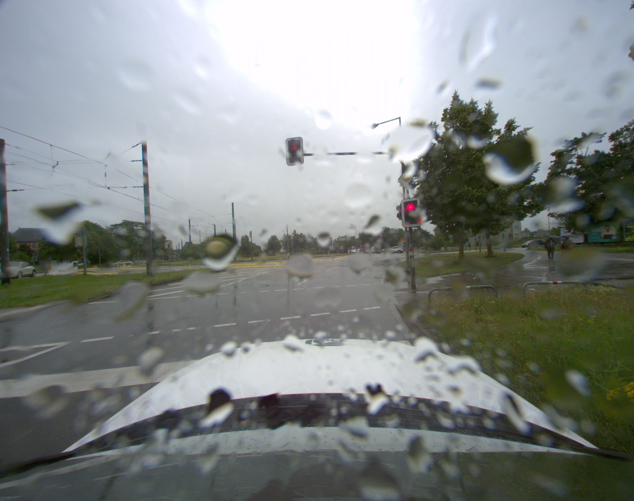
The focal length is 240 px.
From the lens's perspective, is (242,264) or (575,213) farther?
(575,213)

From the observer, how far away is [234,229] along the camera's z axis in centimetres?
3510

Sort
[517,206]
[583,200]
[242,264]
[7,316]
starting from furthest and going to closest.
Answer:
[583,200], [242,264], [517,206], [7,316]

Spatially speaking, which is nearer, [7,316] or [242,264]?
[7,316]

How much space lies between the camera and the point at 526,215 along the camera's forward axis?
67.1ft

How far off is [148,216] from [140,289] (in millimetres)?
6980

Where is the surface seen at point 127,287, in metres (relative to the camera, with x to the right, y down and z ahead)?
(-7.69, 1.51, 9.42)

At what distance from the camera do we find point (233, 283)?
11.1m

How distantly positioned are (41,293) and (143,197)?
22.3 feet

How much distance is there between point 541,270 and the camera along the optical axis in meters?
11.1

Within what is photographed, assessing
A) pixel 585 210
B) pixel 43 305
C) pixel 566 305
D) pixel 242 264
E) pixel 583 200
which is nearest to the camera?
pixel 566 305

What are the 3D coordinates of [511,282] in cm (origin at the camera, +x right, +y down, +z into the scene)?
(673, 115, 839)

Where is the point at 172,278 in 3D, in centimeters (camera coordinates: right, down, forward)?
(-763, 151, 1218)

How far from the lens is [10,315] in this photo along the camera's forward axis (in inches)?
237

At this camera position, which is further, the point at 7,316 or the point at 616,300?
the point at 7,316

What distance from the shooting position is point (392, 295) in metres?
7.57

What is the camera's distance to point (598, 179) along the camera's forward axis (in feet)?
104

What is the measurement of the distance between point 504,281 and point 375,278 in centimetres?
525

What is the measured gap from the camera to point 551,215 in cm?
3577

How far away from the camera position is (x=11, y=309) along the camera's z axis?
284 inches

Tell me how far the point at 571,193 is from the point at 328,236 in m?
37.9

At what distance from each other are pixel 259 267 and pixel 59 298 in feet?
44.5

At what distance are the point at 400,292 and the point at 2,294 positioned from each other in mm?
17385
